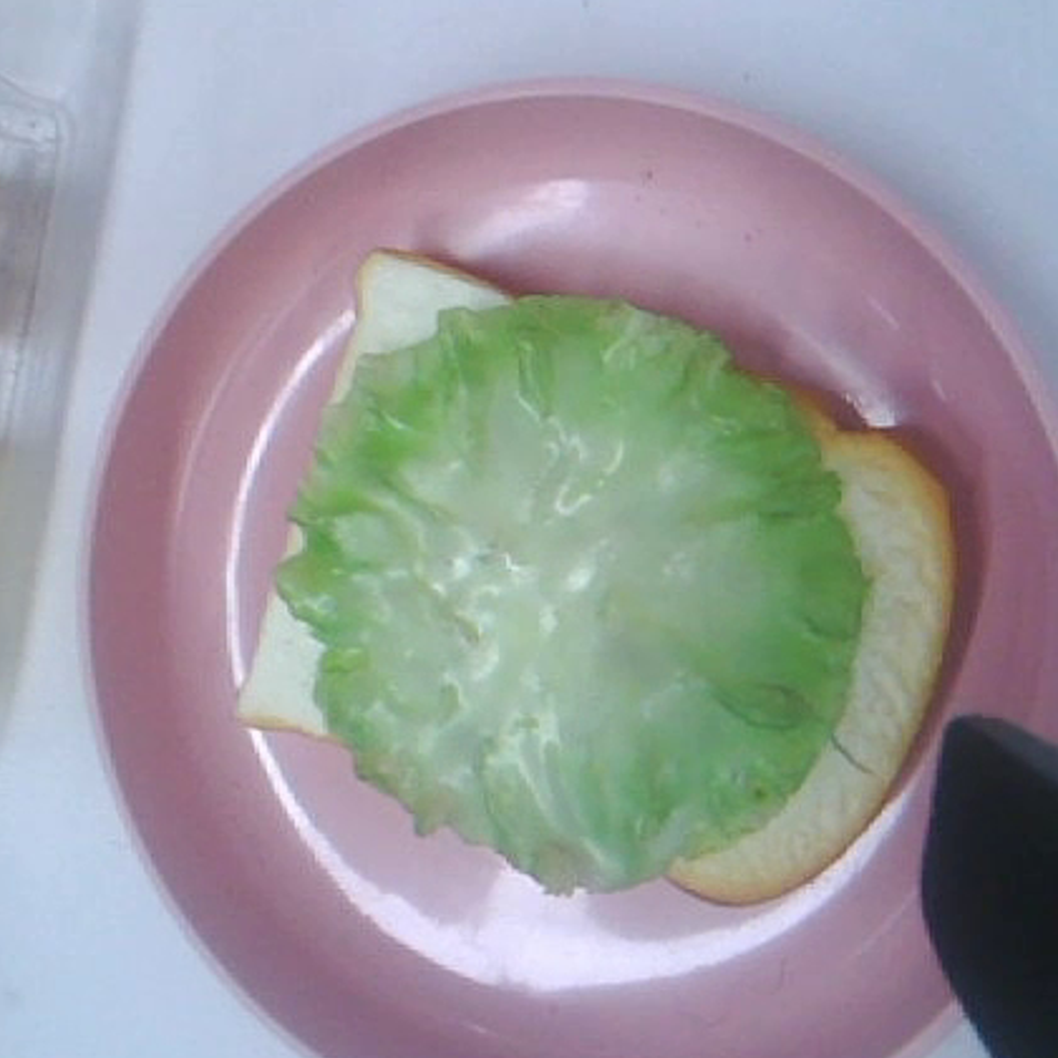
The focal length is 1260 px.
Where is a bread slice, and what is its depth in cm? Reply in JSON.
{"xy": [898, 512], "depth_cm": 22.2}
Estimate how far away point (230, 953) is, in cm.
27.8
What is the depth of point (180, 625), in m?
0.30
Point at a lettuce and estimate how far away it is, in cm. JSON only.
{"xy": [578, 583], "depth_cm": 23.9}
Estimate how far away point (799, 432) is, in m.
0.23
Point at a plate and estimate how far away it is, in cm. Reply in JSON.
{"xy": [515, 1016], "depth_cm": 27.4}
